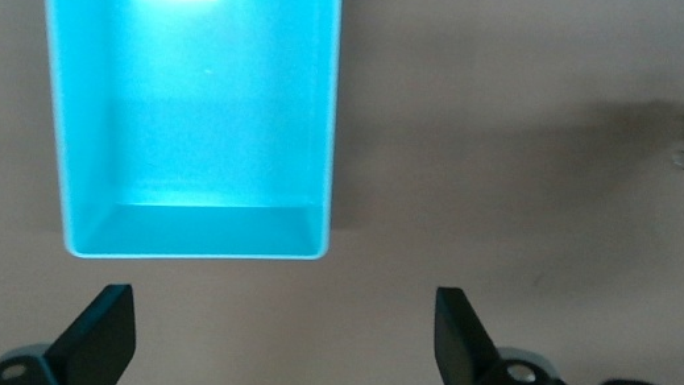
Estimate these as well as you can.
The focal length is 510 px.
### Quick one: fingertip distance to the blue container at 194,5?
1. 25.9 centimeters 2. 41.8 centimeters
2.

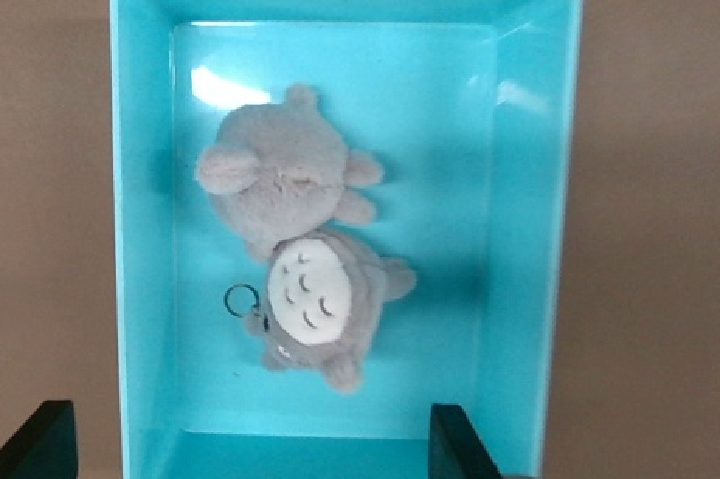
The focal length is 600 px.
### Quick one: fingertip distance to the grey plush toy at 328,286?
1. 20.2 centimeters 2. 37.3 centimeters
1.

